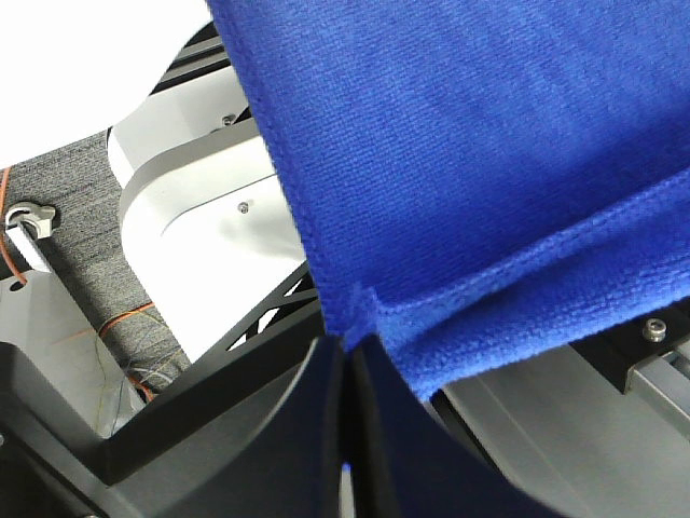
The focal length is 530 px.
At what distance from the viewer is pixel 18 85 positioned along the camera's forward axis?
0.178 meters

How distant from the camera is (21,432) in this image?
20.3 centimetres

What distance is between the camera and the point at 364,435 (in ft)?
0.275

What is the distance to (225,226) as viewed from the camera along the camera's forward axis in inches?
17.32

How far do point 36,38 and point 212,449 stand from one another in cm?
19.2

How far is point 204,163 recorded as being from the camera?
43.1cm

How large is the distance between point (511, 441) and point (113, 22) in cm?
31.2

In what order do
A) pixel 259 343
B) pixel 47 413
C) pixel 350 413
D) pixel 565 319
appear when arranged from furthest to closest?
1. pixel 259 343
2. pixel 47 413
3. pixel 565 319
4. pixel 350 413

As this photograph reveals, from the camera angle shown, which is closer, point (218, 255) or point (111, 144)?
point (218, 255)

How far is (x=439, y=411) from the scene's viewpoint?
1.243 feet

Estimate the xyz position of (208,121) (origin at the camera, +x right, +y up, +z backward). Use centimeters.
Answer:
(-15.6, 13.3, -62.2)

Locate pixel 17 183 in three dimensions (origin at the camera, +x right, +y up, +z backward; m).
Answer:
(-0.518, 0.082, -0.855)

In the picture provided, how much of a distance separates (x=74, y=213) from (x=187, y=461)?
775mm

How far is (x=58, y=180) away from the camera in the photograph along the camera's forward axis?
87.6 cm

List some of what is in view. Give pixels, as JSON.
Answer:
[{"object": "towel", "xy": [485, 162]}]

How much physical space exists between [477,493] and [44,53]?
0.183 meters

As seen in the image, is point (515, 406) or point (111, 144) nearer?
point (515, 406)

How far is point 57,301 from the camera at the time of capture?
89.3cm
